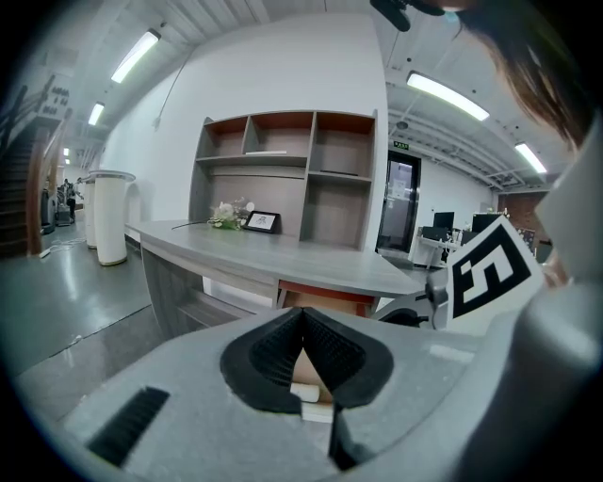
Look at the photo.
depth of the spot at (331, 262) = 0.35 m
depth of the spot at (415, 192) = 2.95 m
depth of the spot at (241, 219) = 0.67 m
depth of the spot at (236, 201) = 0.66 m
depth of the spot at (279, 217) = 0.70 m
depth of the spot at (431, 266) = 2.94 m
